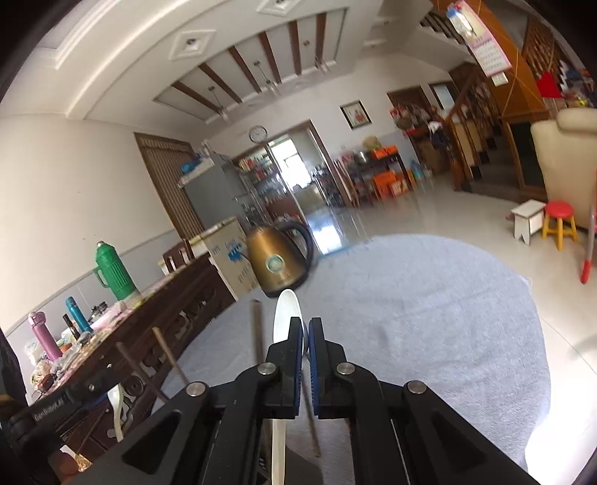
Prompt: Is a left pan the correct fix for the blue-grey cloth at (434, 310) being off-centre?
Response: no

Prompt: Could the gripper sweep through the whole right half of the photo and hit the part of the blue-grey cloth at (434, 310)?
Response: yes

